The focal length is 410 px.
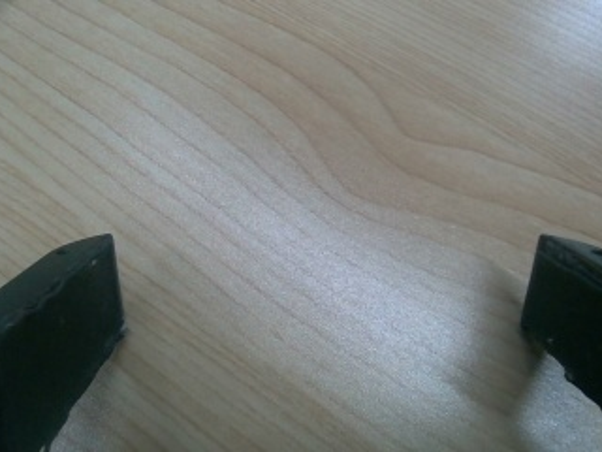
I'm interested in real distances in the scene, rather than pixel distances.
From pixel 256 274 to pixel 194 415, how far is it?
34 millimetres

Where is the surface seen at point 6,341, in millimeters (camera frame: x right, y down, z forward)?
(-39, 15, 52)

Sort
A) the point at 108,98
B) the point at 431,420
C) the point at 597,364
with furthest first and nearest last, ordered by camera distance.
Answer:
the point at 108,98 > the point at 431,420 > the point at 597,364

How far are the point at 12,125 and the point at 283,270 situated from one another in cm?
8.9

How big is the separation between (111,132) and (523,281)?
116 millimetres

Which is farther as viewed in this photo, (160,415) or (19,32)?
(19,32)

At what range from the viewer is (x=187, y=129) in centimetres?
11.5

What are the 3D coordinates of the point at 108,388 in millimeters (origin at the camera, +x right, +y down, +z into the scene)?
(-43, 36, 89)

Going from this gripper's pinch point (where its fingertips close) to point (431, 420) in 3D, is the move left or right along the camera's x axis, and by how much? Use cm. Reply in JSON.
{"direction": "right", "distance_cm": 2.4}

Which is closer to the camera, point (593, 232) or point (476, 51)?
point (593, 232)

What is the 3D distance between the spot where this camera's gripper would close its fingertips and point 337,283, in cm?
1.5

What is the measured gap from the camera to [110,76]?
0.399 feet

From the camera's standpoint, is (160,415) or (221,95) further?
(221,95)

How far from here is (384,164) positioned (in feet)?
0.371

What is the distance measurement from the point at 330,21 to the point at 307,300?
0.298 feet

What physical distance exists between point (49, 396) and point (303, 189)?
7.2cm

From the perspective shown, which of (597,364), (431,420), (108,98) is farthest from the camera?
(108,98)

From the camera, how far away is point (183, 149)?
0.112 metres

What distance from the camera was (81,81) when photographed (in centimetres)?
12.0

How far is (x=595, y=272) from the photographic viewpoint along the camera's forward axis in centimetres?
7.1

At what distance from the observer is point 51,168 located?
0.109 m

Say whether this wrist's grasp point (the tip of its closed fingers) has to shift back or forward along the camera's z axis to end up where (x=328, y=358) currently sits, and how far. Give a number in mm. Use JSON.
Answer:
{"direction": "back", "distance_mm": 19}

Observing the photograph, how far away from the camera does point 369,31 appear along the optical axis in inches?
5.18

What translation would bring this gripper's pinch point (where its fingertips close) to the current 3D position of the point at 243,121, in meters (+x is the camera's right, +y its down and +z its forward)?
(-0.021, -0.036, 0.004)

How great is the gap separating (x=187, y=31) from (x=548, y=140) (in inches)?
4.48

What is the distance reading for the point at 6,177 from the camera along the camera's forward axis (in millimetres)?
107

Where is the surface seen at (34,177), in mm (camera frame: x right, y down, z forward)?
(-72, -13, 108)
